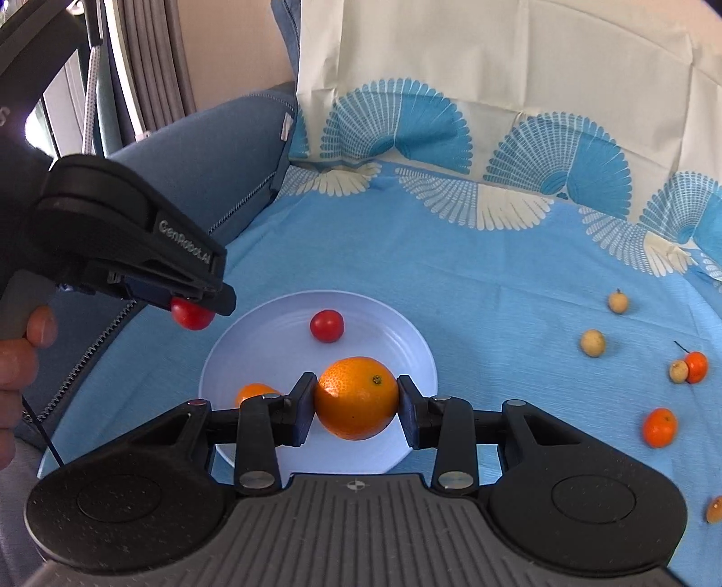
Work out how far point (280, 431) is from point (261, 490). Report lengths in meters. Roughly is fine.
=> The 3D distance between point (280, 431) and point (261, 490) comes to 0.04m.
From the camera, how far is point (437, 283)? Report lengths in meters. Roughly is fine.
=> The depth of point (437, 283) is 0.37m.
Guess how far point (261, 490) is from the lens. Report lengths in meters. Roughly is fine.
=> Point (261, 490) lies at roughly 0.05m from the camera.
Does the camera see point (487, 259) from a shorter distance than point (130, 202)? Write 1 for yes and 0 for no.
=> 0
Is it more than 0.6m from the camera to point (135, 364)? Write 1 for yes and 0 for no.
=> 0
Which is nearest the camera out of point (394, 142) and point (280, 431)?
=> Weighing point (394, 142) against point (280, 431) for camera distance, the nearer is point (280, 431).
What is the Euclidean distance between point (130, 202) and point (394, 142)? Report lengths in meters. Roughly is fine.
=> Point (130, 202) and point (394, 142) are 0.51m apart.
